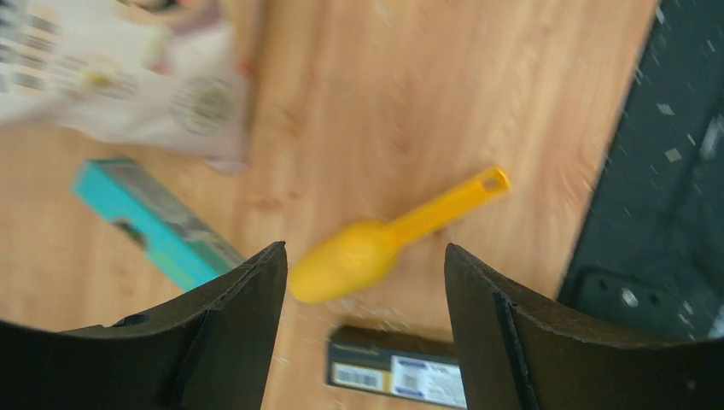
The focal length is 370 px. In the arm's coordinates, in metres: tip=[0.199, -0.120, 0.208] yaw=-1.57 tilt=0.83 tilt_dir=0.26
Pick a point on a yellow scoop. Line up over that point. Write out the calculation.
Yellow scoop: pixel (388, 239)
Where the gripper would land: (419, 210)
Error right in the picture ≈ -0.025 m
Error up in the picture ≈ -0.025 m
Picture right, in the arm's axes = (cos(yaw), sin(yaw)) = (cos(-1.57), sin(-1.57)) = (0.001, -1.000)
Picture up, in the arm's axes = (-sin(yaw), cos(yaw)) = (1.000, 0.001)
Move = error right * picture right + error up * picture up = -0.025 * (0.001, -1.000) + (-0.025) * (1.000, 0.001) = (-0.025, 0.025) m
Goal = tip + move = (0.199, -0.120) + (-0.025, 0.025) = (0.174, -0.095) m
Distance to move = sqrt((-0.025)^2 + 0.025^2) = 0.035 m
Lined up before moving (within 0.02 m)? 0.035 >= 0.02, so no
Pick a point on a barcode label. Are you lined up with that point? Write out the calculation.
Barcode label: pixel (397, 367)
Where the gripper would land: (419, 210)
Error right in the picture ≈ -0.014 m
Error up in the picture ≈ -0.137 m
Picture right, in the arm's axes = (cos(yaw), sin(yaw)) = (cos(-1.57), sin(-1.57)) = (0.001, -1.000)
Picture up, in the arm's axes = (-sin(yaw), cos(yaw)) = (1.000, 0.001)
Move = error right * picture right + error up * picture up = -0.014 * (0.001, -1.000) + (-0.137) * (1.000, 0.001) = (-0.137, 0.014) m
Goal = tip + move = (0.199, -0.120) + (-0.137, 0.014) = (0.062, -0.106) m
Distance to move = sqrt((-0.137)^2 + 0.014^2) = 0.138 m
Lined up (within 0.02 m)? 0.138 >= 0.02, so no
